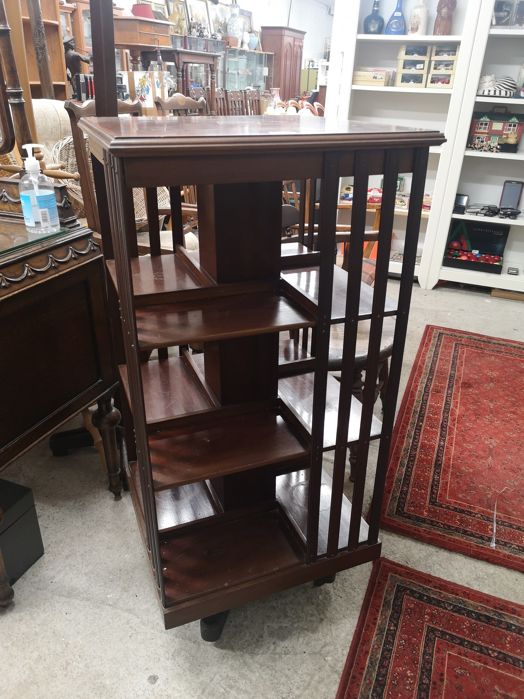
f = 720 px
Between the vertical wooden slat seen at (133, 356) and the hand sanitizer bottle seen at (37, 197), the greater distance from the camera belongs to the hand sanitizer bottle.
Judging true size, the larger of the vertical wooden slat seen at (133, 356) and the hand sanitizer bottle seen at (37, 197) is the vertical wooden slat.
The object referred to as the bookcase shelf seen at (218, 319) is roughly 0.32 metres long.
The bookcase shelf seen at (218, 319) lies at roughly 1.36 metres from the camera.
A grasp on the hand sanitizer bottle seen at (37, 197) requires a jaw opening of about 0.08 metres.
